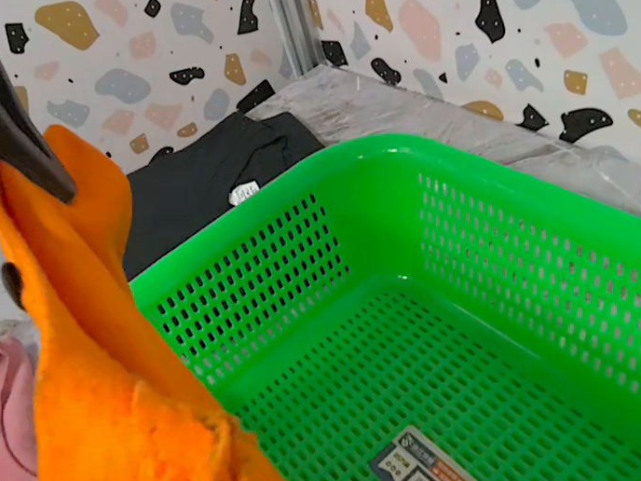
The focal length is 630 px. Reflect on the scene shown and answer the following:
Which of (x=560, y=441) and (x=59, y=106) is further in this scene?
(x=59, y=106)

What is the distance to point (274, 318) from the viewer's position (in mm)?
428

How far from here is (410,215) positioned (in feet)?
1.402

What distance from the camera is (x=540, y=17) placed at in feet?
1.699

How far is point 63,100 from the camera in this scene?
26.42 inches

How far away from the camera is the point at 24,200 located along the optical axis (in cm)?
19.8

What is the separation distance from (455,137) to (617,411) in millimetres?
298

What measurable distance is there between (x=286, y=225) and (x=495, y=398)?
6.49 inches

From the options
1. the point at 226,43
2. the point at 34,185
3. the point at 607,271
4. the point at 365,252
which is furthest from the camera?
the point at 226,43

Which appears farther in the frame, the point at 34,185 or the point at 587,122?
the point at 587,122

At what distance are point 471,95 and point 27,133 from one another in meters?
0.489

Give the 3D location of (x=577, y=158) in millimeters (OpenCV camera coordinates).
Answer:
(202, -59, 507)

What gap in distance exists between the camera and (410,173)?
41.2cm

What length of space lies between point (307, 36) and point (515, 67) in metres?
0.304

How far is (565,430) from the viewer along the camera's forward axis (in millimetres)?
341

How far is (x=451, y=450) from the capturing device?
1.142 ft

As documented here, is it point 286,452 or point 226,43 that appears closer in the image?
point 286,452

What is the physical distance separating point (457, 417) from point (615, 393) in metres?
0.084

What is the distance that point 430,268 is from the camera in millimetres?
434

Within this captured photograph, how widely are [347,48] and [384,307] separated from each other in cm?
40.9

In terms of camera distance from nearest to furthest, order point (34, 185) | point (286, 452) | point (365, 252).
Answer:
point (34, 185)
point (286, 452)
point (365, 252)

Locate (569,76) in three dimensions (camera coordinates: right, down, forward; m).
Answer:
(0.202, -0.123, 0.525)

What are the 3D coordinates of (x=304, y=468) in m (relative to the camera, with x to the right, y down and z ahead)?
(-0.010, 0.125, 0.363)
